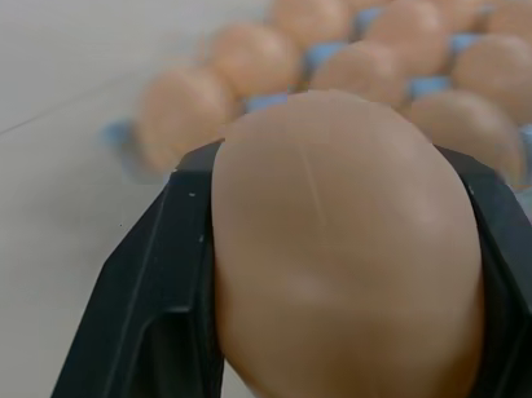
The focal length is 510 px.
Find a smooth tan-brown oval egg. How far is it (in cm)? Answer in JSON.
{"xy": [348, 281], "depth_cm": 5.9}
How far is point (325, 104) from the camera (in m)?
0.072
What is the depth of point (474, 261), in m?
0.063
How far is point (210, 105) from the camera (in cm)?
19.3
